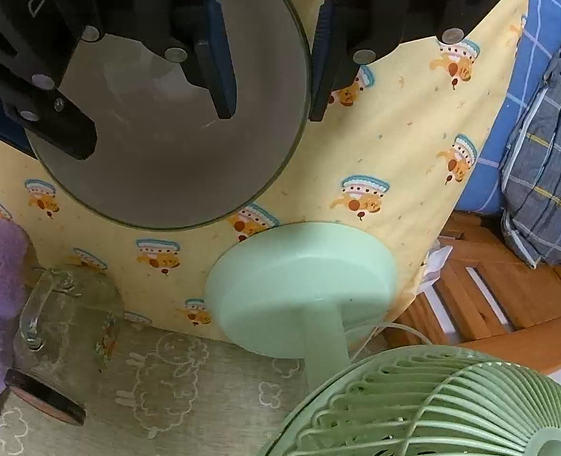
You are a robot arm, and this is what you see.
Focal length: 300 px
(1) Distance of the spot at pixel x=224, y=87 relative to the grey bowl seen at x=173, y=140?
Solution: 0.051 m
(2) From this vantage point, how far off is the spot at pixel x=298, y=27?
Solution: 0.082 m
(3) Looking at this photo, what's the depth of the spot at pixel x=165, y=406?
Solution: 0.235 m
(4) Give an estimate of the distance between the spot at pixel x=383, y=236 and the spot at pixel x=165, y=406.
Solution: 0.255 m
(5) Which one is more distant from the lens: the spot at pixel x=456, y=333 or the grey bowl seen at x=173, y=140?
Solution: the spot at pixel x=456, y=333
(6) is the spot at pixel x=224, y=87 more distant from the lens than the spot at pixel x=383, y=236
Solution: no
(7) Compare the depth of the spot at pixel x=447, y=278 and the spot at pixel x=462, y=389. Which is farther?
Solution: the spot at pixel x=447, y=278
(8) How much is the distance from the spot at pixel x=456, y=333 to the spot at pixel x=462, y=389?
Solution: 0.383 m
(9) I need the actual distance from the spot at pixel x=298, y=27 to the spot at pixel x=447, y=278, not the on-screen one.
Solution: 0.502 m
